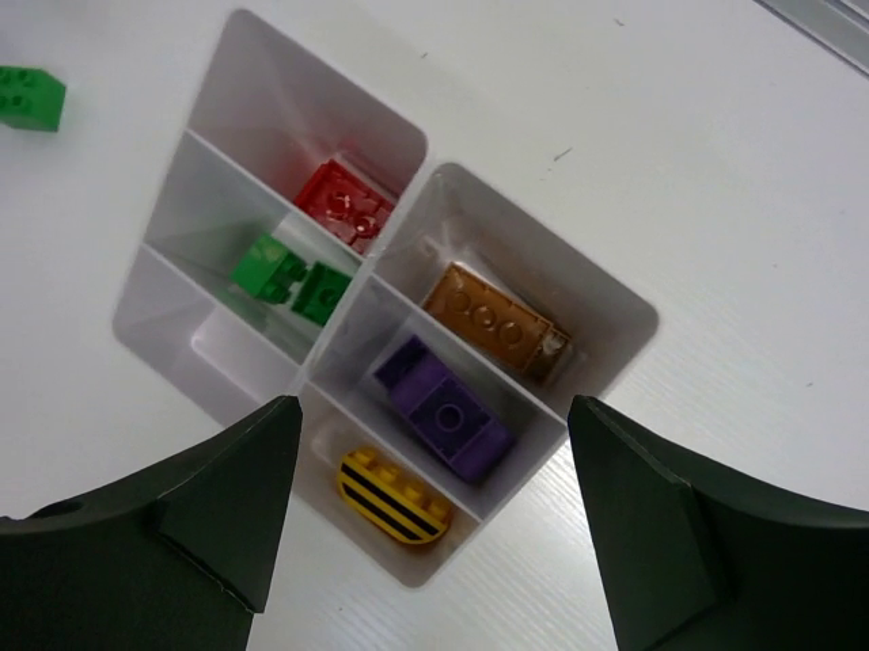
<question>Trimming a strip off just one side edge, which side, left or right, would you crop to cut out the green brick @ x=31, y=94 but keep the purple brick @ x=463, y=433?</question>
<answer>left</answer>
<question>A scanner reads this picture one horizontal line at a time, beginning with the bottom line. Which of the green brick @ x=31, y=94 or the purple brick @ x=463, y=433 does it reach first?</question>
<answer>the purple brick</answer>
<question>Reading the photo as a north-up map, which of the purple brick @ x=463, y=433 or the green brick @ x=31, y=94 would you reach first when walking in from its southern edge?</question>
<answer>the purple brick</answer>
<question>Is the green brick @ x=31, y=94 inside a full-height crop that spans from the image's right edge to the gripper?</question>
<answer>no</answer>
<question>Which side of the image is free of the white tray @ x=276, y=111, left or right?</question>
<answer>right</answer>
